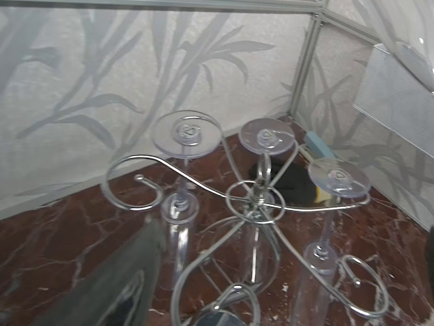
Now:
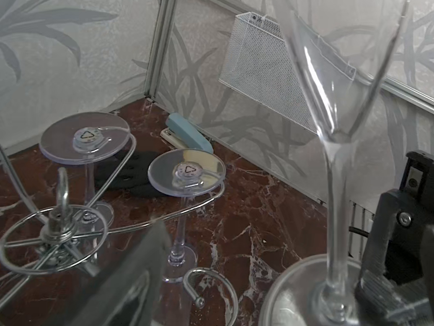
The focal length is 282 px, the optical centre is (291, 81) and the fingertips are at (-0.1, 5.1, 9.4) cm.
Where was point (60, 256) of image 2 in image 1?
[256, 216]
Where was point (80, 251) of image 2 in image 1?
[268, 215]
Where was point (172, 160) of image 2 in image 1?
[325, 166]
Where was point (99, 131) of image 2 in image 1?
[274, 133]
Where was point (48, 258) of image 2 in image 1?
[250, 214]
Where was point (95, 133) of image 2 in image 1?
[271, 134]
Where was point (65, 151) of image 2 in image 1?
[253, 143]
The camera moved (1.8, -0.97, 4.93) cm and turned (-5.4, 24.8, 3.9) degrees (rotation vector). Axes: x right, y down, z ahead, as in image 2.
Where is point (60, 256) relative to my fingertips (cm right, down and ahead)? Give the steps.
In image 1: (256, 216)
Lens distortion: small
Corrected for the turn = (256, 216) rotated by (5.4, -24.8, -3.9) degrees = (131, 209)
Parallax in x = 131 - 60 = 71 px
Pixels from centre = 131 - 291 = -160 px
Depth = (focal length * move right - pixels from centre * move ahead) / parallax = (282 * 1.8 - (-160) * 4.93) / 71 = (507.6 - (-788.8)) / 71 = 1296.4 / 71 = 18.3 cm
Right of the camera ~ -15.1 cm
Down from the camera ~ 10.6 cm
From the fingertips = (right, down, depth) - fingertips = (-15.1, 10.6, 18.3) - (-0.1, 5.1, 9.4) = (-15.0, 5.5, 8.9) cm
Between the fingers? no
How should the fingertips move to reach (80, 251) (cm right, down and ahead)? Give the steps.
In image 1: (268, 215)
Lens distortion: small
Corrected for the turn = (268, 215) rotated by (5.4, -24.8, -3.9) degrees = (146, 204)
Parallax in x = 146 - 80 = 66 px
Pixels from centre = 146 - 291 = -145 px
Depth = (focal length * move right - pixels from centre * move ahead) / parallax = (282 * 1.8 - (-145) * 4.93) / 66 = (507.6 - (-714.85)) / 66 = 1222.45 / 66 = 18.5 cm
Right of the camera ~ -13.9 cm
Down from the camera ~ 10.4 cm
From the fingertips = (right, down, depth) - fingertips = (-13.9, 10.4, 18.5) - (-0.1, 5.1, 9.4) = (-13.8, 5.3, 9.1) cm
Between the fingers? no
